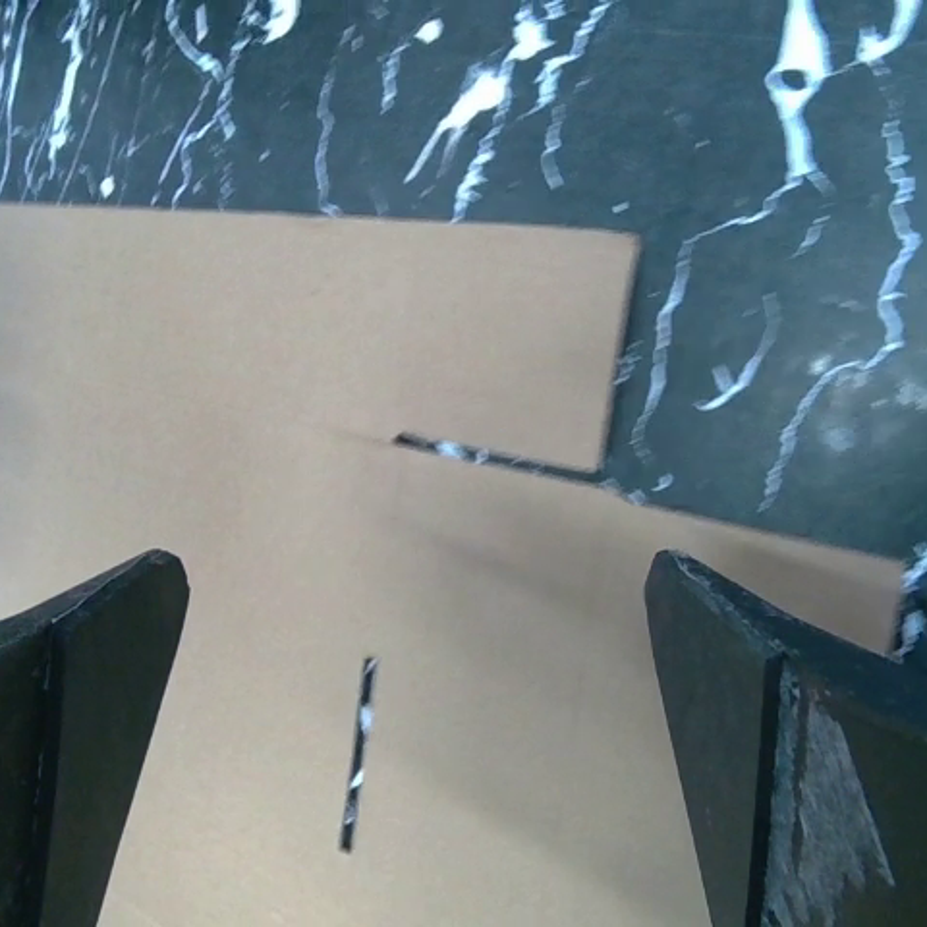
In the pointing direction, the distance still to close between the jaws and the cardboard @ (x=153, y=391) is 0.120 meters.
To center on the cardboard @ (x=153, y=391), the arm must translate left.
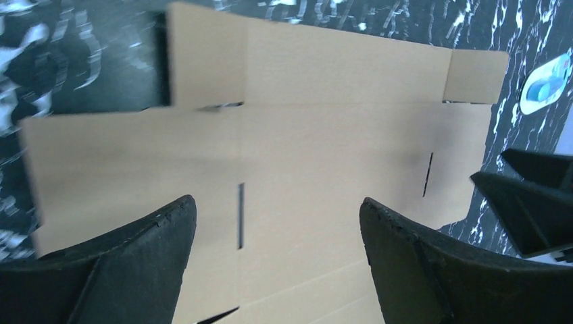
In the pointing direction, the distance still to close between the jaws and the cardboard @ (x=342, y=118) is 0.123 meters.
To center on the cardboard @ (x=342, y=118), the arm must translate right.
